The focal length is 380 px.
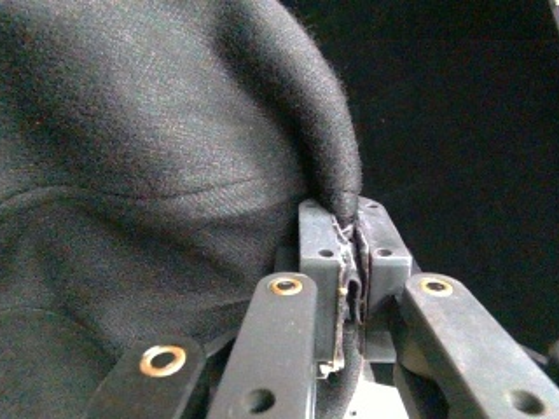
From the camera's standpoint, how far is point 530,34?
0.928 meters

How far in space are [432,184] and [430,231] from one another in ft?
0.494

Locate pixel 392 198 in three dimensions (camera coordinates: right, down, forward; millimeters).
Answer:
(375, -38, 1237)

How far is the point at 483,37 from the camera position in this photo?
3.276 feet

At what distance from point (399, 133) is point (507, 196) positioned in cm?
37.0

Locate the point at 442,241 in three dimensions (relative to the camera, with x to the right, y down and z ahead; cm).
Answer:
(51.1, 10.1, 115.1)

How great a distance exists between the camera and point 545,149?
3.104ft

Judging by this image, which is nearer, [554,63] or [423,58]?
[554,63]

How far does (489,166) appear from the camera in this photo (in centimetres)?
103.8

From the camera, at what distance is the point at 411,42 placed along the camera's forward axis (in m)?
1.123

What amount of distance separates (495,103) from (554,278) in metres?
0.505

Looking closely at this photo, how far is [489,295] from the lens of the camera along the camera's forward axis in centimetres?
108.6

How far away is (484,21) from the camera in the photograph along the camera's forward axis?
3.250ft

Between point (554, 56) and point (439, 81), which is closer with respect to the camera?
point (554, 56)

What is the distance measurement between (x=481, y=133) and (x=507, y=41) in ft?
0.811

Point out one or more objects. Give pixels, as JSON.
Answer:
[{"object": "bag", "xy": [112, 157]}]

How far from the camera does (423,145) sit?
1145 millimetres

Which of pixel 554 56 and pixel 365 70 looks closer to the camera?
pixel 554 56
